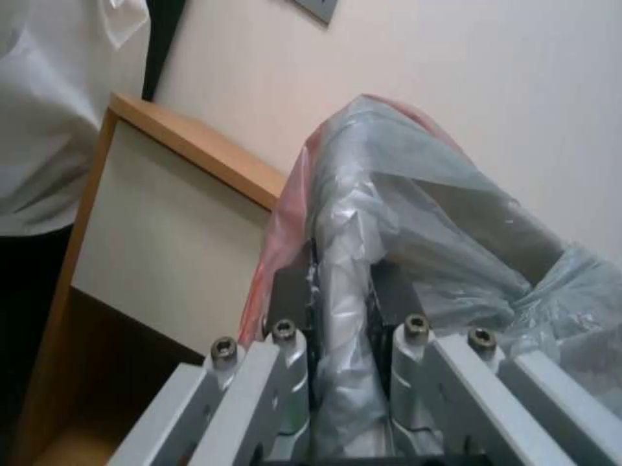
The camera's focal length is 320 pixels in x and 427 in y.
Of the pair pixel column 234, row 274 and the garbage bag @ column 415, row 213, the one farther out is pixel column 234, row 274.
Measured from the camera, pixel column 321, row 116 is 25.7 inches away.
The camera's distance to pixel column 289, row 393 comes out to 3.6 inches.
The z-distance from the camera to pixel column 561, row 140 is 27.4 inches.
The camera sees pixel column 574, row 107 at a depth of 26.8 inches.
The camera is separated from pixel column 439, row 221 by 6.0 inches.
The distance from the garbage bag @ column 415, row 213 to pixel column 234, row 274 is 10.0 inches.
The real-world distance between pixel column 439, row 221 and pixel column 187, row 110 is approximately 23.8 inches.
